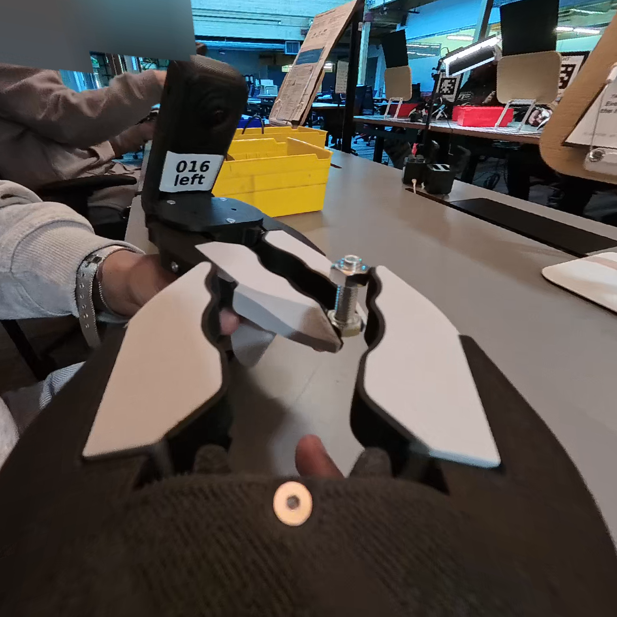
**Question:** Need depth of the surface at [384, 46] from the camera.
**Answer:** 234.3cm

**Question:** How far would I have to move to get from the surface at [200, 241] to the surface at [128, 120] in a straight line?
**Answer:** 89.6cm

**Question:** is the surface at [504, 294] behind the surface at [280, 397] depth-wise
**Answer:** Yep

